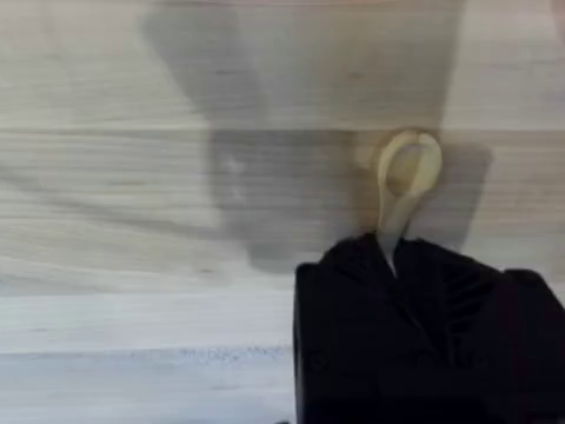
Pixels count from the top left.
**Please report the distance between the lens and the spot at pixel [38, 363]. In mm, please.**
243 mm

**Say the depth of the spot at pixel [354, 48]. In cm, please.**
15 cm

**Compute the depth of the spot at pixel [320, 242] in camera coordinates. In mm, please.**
201 mm

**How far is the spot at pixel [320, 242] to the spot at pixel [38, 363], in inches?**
7 in

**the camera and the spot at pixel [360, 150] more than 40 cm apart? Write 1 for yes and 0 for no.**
0

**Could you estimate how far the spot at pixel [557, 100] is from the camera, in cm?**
17 cm

